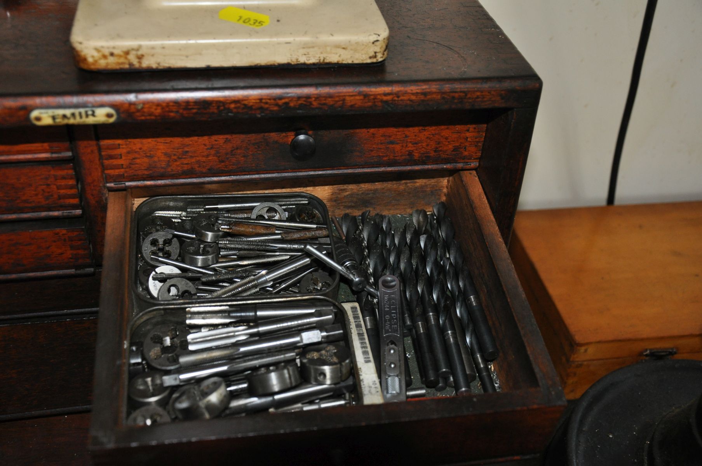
* **the circular die at pixel (202,400) z-depth:** 18 inches
* **est. distance the emir nameplate at pixel (73,116) to the twist drill bit at pixel (453,349):** 9 inches
* **point (87,261) depth from viewpoint:** 22 inches
* **the emir nameplate z-depth:** 18 inches
* **the drill bit at pixel (477,315) / point (172,374) distance:** 6 inches
* **depth of the twist drill bit at pixel (453,349):** 20 inches
* **viewer distance to point (222,228):** 22 inches
